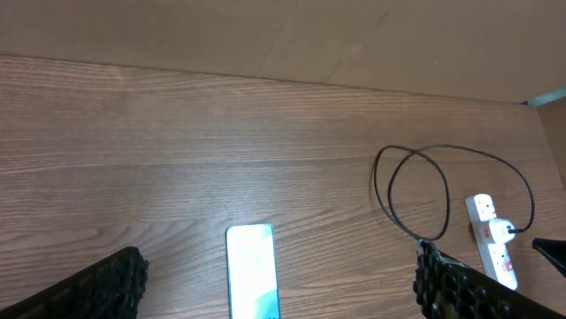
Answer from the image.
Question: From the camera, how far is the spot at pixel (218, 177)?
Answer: Approx. 474 mm.

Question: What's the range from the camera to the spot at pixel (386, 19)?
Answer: Approx. 440 mm.

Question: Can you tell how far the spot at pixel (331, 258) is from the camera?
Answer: Approx. 506 mm.

